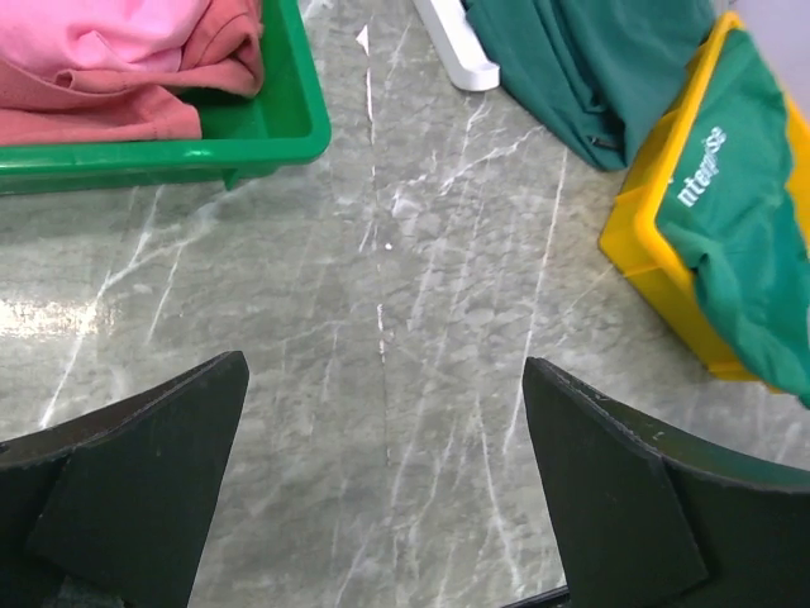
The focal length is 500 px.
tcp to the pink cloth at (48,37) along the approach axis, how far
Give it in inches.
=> 5.1 in more.
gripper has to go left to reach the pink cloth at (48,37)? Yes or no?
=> yes
